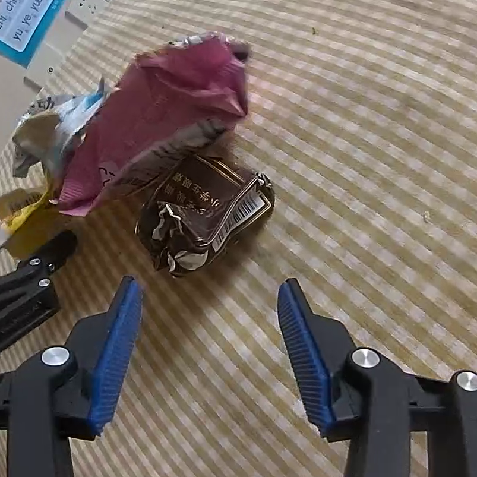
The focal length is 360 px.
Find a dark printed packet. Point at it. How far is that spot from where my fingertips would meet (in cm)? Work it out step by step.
Where the fingertips would meet: pixel (210, 298), depth ≈ 12.9 cm
Dark printed packet: pixel (198, 212), depth ≈ 16.8 cm
Ahead = object depth - fingertip depth = 16.8 - 12.9 = 3.9 cm
Right of the fingertips ≈ -0.5 cm
Down from the fingertips ≈ -3.0 cm
Distance = sqrt(ahead^2 + right^2 + down^2) = sqrt(3.9^2 + (-0.5)^2 + (-3.0)^2) = 4.9 cm
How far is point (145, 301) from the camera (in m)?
0.20
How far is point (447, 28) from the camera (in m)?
0.15
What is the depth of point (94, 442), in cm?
18.6
